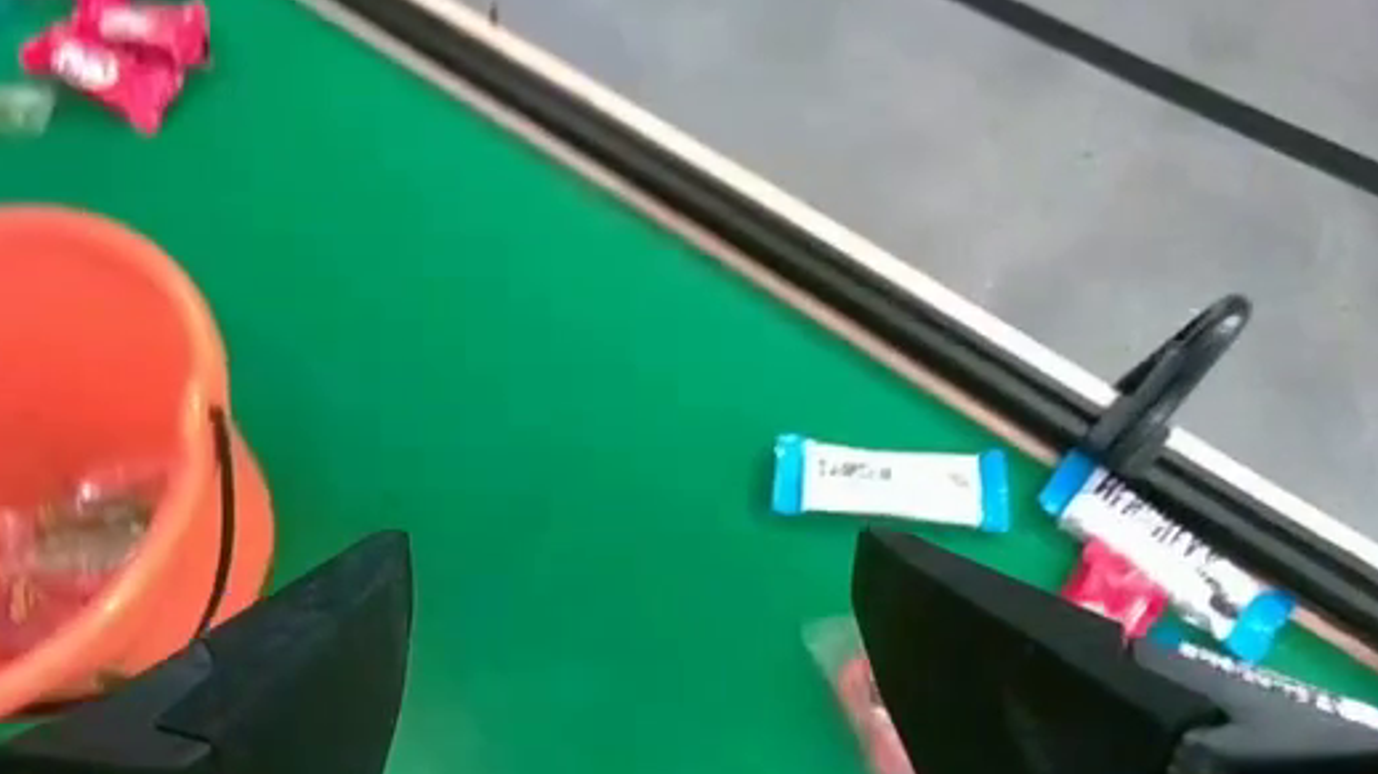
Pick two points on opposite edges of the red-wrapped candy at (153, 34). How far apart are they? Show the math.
True size ≈ 7.1 cm
Edge pixels: (86, 34), (208, 34)
Apparent size = 208 - 86 = 122 px
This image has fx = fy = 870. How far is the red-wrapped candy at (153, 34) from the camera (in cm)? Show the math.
Distance from the camera = focal length * true size / apparent size = 870 * 7.1 / 122 = 50.6 cm
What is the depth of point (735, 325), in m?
0.410
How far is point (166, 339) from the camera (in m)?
0.294
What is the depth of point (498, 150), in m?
0.462
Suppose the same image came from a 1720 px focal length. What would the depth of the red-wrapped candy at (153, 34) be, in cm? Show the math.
Distance from the camera = focal length * true size / apparent size = 1720 * 7.1 / 122 = 100.1 cm
